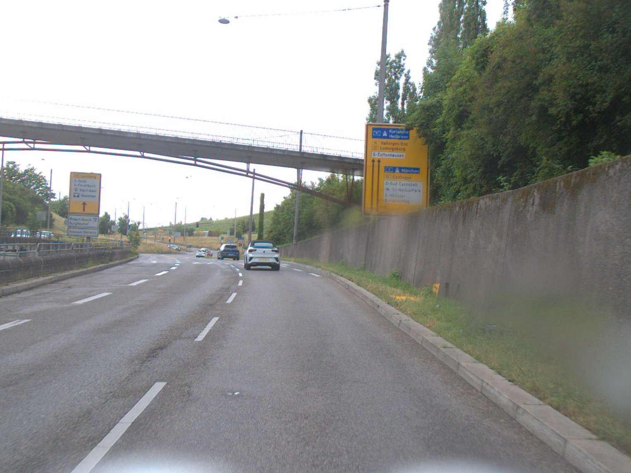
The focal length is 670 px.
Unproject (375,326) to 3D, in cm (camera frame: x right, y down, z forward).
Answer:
(110, 158, 1228)

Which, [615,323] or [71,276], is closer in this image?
[615,323]

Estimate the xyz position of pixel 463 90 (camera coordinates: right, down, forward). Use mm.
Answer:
(4699, -4407, 21099)

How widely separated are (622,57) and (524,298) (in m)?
3.90

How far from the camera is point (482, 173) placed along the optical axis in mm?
18924

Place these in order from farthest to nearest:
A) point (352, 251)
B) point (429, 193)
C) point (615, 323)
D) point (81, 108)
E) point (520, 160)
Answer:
point (81, 108) → point (352, 251) → point (429, 193) → point (520, 160) → point (615, 323)

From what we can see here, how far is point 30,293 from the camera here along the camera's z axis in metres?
17.8

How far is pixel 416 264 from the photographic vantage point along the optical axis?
62.3ft

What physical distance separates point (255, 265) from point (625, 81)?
84.6ft

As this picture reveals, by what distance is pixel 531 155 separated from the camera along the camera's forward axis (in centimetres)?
1616

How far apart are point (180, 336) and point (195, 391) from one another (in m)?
3.82

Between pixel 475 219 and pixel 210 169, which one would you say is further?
pixel 210 169

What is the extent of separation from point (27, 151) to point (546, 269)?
40358 mm

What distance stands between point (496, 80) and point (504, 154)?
105 inches

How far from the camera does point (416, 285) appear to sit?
60.4ft

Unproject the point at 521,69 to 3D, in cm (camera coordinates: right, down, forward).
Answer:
(404, -314, 1312)

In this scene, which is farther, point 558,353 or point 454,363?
point 454,363

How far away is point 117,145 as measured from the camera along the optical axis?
43185 mm

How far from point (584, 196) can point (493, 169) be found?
11902 millimetres

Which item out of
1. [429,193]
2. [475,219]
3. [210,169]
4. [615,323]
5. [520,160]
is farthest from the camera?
[210,169]

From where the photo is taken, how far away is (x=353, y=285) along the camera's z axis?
21.6 meters

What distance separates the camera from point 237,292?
62.9 ft

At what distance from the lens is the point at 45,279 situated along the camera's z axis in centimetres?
2112
